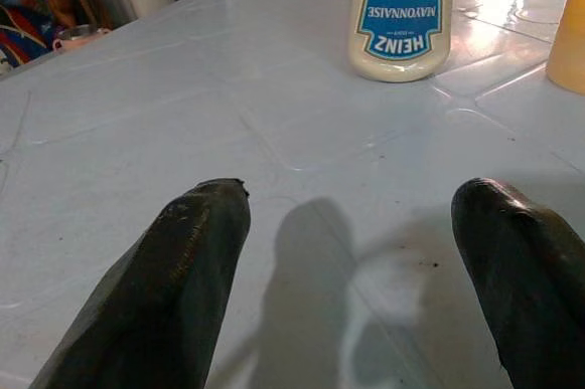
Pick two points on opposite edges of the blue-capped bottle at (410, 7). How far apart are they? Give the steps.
Real span ≈ 5.3 cm
Endpoints: (353, 4), (450, 10)
Span in pixels = √((450 − 353)² + (10 − 4)²) = 97 px
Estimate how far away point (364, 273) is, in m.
0.131
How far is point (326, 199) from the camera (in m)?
0.161
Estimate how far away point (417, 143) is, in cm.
18.9
